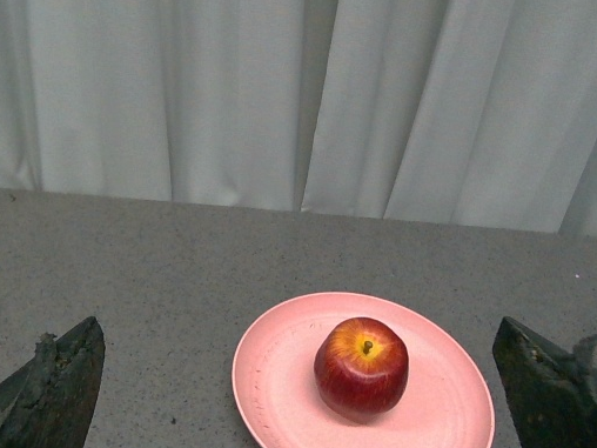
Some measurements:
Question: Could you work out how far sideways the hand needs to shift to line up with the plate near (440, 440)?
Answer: 5.9 inches right.

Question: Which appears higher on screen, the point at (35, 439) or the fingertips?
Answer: The fingertips.

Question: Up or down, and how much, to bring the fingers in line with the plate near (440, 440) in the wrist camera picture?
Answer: 10.7 inches down.

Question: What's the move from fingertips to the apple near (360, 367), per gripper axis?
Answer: 3.0 inches right / 7.9 inches down / 7.7 inches forward.

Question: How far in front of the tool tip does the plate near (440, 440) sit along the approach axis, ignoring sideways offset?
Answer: 7.1 inches.

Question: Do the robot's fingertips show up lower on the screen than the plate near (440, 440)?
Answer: No.

